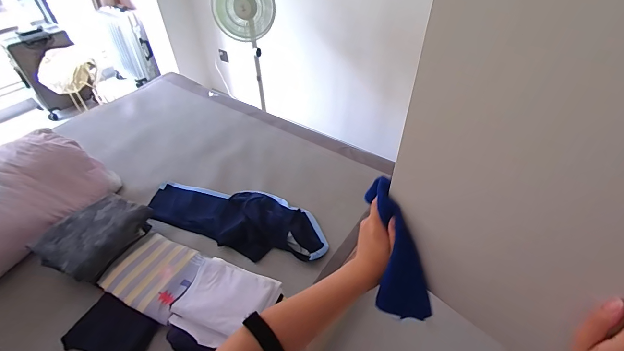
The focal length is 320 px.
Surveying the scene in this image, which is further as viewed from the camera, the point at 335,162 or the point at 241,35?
the point at 241,35

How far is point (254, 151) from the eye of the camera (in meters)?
1.60

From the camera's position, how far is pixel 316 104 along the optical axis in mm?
2337

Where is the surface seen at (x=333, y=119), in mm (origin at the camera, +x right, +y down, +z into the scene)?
(152, -398, 2300)

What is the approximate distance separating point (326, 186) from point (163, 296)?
0.72 metres

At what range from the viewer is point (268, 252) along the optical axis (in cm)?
120.0

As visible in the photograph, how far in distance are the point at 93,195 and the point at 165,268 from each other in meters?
0.49

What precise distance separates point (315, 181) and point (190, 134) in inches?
33.30

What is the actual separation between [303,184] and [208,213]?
1.372 ft

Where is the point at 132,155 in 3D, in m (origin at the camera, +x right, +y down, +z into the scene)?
(-0.897, -0.099, 1.611)

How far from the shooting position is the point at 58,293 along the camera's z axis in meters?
1.10

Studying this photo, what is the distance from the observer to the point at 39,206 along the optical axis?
1.22 metres

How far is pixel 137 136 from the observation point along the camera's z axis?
70.73 inches

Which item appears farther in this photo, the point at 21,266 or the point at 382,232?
the point at 21,266

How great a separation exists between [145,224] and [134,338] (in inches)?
15.27

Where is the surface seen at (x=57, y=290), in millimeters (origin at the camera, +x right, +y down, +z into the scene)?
(-868, 394, 1104)

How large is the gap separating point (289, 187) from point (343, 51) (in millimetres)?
1228

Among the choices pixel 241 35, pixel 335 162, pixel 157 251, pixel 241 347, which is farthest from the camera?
pixel 241 35

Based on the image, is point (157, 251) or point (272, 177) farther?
point (272, 177)

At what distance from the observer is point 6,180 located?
1.19m

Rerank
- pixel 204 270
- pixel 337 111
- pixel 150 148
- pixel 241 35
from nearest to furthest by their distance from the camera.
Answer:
pixel 204 270
pixel 150 148
pixel 241 35
pixel 337 111

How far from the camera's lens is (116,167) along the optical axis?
151.5 cm

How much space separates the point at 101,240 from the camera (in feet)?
3.59
